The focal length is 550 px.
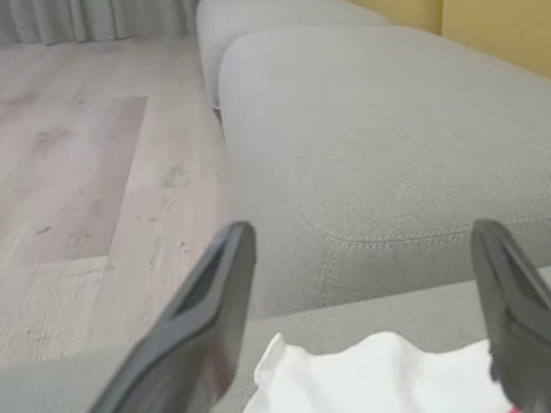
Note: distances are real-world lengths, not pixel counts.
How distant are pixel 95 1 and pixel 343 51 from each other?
2596 millimetres

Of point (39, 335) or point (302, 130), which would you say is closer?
point (302, 130)

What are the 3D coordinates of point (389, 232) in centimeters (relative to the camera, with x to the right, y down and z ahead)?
(10.2, 2.3, 48.9)

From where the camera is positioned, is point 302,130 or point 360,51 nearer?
point 302,130

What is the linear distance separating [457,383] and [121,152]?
1.515 metres

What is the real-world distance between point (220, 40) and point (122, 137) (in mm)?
439

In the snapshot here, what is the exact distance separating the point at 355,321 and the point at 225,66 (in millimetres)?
1064

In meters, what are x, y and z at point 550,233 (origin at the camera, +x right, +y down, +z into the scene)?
(0.259, 0.026, 0.494)

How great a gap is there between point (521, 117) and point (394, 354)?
0.500 metres

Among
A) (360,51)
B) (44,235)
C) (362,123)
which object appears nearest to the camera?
(362,123)

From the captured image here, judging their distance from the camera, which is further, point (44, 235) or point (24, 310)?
point (44, 235)

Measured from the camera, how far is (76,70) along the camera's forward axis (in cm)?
263.7

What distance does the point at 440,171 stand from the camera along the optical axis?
0.546 meters

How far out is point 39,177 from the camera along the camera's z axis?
1.513 meters

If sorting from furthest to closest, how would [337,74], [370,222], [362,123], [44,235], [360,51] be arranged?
[44,235] > [360,51] > [337,74] > [362,123] > [370,222]

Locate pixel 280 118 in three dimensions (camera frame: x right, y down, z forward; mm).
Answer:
(7, -123, 771)

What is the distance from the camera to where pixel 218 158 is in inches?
62.02

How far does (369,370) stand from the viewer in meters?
0.270

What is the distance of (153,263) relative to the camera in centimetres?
109.9

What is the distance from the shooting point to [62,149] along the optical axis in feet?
5.563

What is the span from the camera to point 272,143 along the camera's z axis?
713 millimetres

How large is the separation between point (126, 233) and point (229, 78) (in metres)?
0.390

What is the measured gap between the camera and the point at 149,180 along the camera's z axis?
57.64 inches
